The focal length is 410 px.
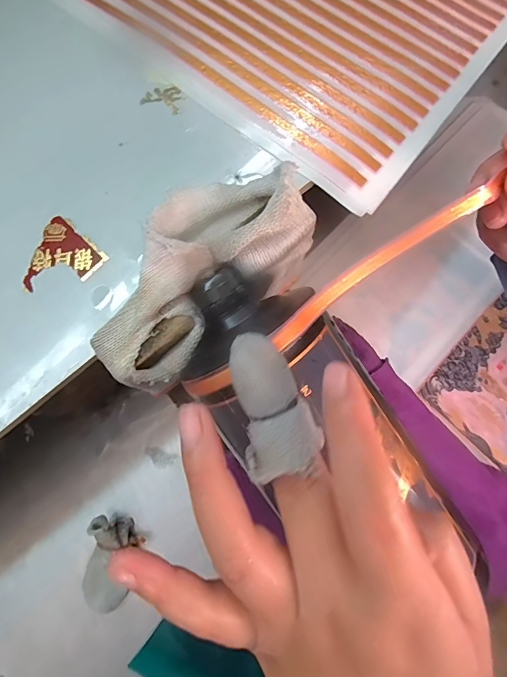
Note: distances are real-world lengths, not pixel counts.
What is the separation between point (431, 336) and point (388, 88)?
19.4cm

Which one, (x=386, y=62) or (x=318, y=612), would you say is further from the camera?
(x=386, y=62)

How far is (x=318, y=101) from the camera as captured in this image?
232mm

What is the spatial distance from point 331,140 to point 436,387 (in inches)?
8.13

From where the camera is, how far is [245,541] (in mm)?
154

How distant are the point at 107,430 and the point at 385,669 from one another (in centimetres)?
23.0

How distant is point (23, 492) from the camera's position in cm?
32.0

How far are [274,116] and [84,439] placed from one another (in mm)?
264

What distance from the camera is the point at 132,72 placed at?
0.234 metres

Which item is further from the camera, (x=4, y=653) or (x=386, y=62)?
(x=4, y=653)

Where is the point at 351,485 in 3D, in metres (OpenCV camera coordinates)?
(0.032, 0.045, 0.140)

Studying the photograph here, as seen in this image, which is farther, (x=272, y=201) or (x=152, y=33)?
(x=152, y=33)

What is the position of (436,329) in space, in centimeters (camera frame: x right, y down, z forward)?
(15.0, -1.1, 34.0)

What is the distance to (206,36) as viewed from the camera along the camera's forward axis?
0.237m

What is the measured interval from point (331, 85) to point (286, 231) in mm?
114

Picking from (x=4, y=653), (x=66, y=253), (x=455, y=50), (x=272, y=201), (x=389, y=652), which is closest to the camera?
(x=389, y=652)

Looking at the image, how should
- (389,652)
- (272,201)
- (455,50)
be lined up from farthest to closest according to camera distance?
(455,50) → (272,201) → (389,652)

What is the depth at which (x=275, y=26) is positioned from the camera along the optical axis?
0.241 m

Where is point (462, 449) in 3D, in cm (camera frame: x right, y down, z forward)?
(13.9, 7.0, 28.8)

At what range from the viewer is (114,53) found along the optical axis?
0.779 feet

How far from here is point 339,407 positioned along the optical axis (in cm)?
14.9

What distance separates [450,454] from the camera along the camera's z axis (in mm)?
283
